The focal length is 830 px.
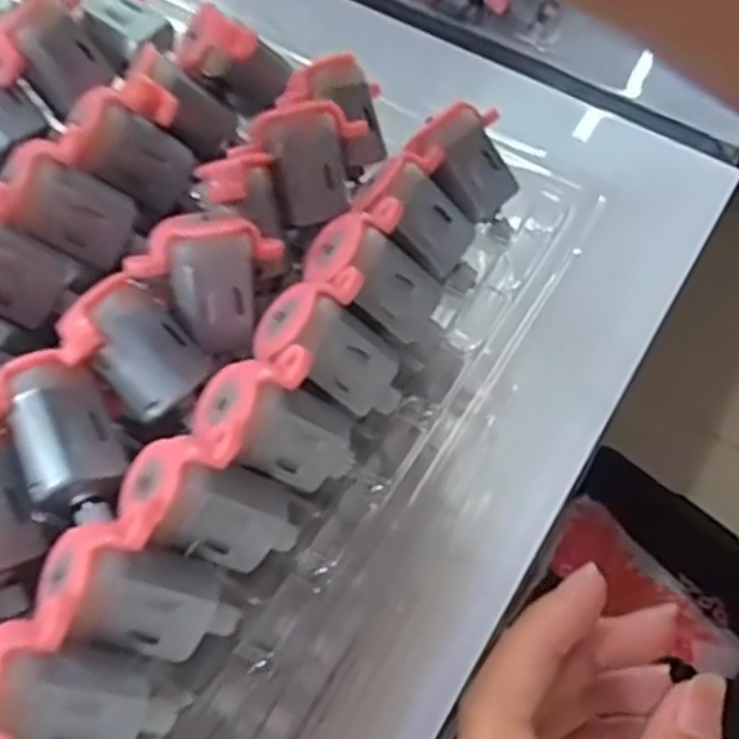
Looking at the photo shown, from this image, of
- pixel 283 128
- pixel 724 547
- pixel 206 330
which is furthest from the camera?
pixel 724 547

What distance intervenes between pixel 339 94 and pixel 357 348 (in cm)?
7.6

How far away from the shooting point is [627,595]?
1144mm

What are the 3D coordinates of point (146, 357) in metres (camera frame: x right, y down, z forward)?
(-0.044, -0.002, 0.163)

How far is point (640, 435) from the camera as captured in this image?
1426mm

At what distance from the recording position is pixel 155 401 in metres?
0.163

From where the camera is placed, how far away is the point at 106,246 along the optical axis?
0.641ft

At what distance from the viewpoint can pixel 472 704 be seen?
7.30 inches

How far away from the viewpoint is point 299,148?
20.3cm

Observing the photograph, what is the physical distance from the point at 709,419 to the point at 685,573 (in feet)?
1.007

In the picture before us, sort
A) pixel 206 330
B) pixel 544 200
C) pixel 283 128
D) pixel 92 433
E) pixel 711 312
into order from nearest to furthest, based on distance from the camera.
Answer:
1. pixel 92 433
2. pixel 206 330
3. pixel 283 128
4. pixel 544 200
5. pixel 711 312

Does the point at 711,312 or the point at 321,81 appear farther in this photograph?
the point at 711,312

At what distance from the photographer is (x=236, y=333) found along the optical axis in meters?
0.182

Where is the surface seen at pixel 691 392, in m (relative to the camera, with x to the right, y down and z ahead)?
(0.510, 0.043, 1.373)

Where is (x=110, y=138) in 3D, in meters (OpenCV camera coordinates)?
(-0.059, -0.052, 0.195)

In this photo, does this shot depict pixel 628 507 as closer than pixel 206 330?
No

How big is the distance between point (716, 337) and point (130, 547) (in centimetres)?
130.7

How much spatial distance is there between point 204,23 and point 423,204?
0.248 feet

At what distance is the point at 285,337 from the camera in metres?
0.173

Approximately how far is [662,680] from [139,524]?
152mm

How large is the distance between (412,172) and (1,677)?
0.461ft

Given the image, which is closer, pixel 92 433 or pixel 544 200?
pixel 92 433

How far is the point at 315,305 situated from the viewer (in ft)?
0.566
